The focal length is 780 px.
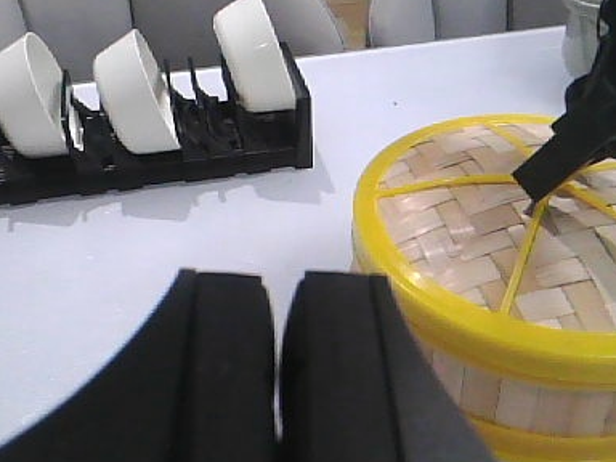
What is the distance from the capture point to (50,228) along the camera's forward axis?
2.205 feet

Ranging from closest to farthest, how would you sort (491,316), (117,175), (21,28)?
1. (491,316)
2. (117,175)
3. (21,28)

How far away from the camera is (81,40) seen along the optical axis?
3.189 ft

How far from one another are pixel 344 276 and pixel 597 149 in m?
0.331

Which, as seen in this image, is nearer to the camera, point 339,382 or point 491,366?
point 339,382

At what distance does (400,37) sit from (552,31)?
0.611 feet

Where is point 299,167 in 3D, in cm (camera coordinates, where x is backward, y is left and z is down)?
(-73.7, 0.8, -5.9)

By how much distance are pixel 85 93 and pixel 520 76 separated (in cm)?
48.6

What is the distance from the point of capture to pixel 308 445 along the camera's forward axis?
7.9 cm

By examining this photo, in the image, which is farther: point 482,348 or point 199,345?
point 482,348

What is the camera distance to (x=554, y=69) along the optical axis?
2.924 feet

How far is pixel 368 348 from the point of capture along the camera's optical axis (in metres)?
0.094

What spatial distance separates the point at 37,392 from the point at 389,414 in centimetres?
49.6

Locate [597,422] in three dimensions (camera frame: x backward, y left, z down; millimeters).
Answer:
(-405, -142, 93)

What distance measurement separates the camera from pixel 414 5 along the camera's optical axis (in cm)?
102.3

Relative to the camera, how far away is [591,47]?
0.783 meters

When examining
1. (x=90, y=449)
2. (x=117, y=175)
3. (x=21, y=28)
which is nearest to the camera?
(x=90, y=449)

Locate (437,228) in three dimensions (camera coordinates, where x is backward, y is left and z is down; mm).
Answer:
(-436, -71, -2)

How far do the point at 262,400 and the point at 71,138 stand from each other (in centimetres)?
64.6

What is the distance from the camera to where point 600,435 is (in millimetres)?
412

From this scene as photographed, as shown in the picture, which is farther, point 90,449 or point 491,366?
point 491,366

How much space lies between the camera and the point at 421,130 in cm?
53.0

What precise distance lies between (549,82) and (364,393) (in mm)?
844
